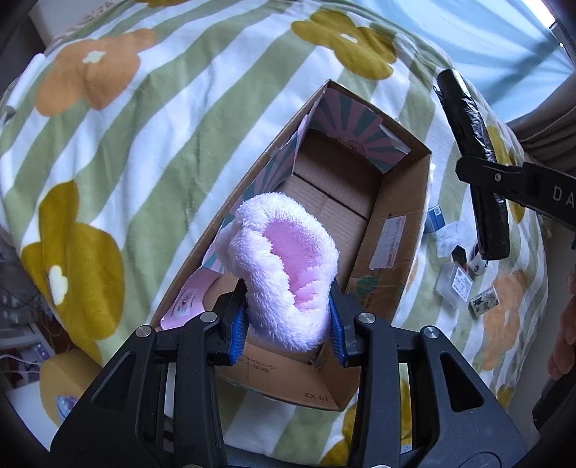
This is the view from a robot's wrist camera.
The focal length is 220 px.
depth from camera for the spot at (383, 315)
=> From the viewpoint of this photo, the spot at (383, 315) is 178 mm away.
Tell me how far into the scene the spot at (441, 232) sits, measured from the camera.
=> In camera coordinates, the spot at (441, 232) has a depth of 333 mm.
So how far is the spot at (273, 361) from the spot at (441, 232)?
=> From the spot at (273, 361) to the spot at (441, 232) it is 346 mm.
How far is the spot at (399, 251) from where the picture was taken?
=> Looking through the camera, the spot at (399, 251) is about 208 mm away.
